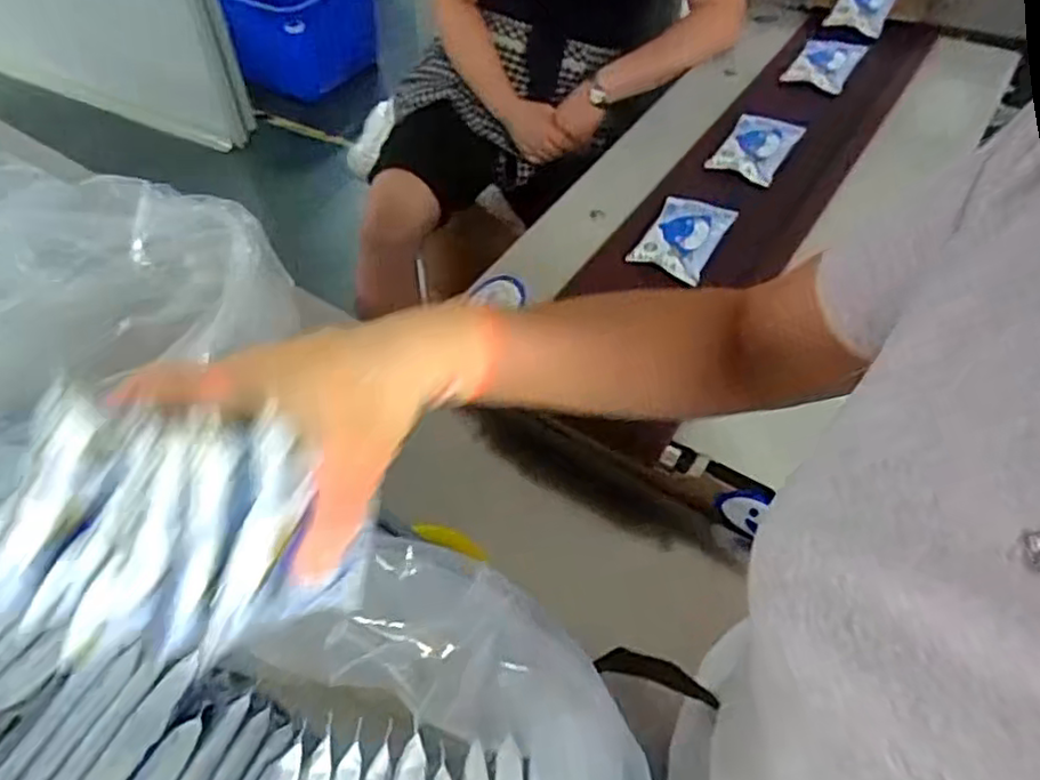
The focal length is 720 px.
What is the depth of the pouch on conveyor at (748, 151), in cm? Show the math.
Edges: (703, 165), (805, 128)
Actual size ≈ 14.4 cm
Size in pixels = √((805 − 703)² + (165 − 128)²) = 109 px
Distance from the camera = focal length × actual size ÷ size in pixels = 720 × 14.4 ÷ 109 = 95.1 cm
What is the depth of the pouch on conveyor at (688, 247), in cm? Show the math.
Edges: (624, 260), (736, 212)
Actual size ≈ 14.7 cm
Size in pixels = √((736 − 624)² + (260 − 212)²) = 122 px
Distance from the camera = focal length × actual size ÷ size in pixels = 720 × 14.7 ÷ 122 = 86.8 cm
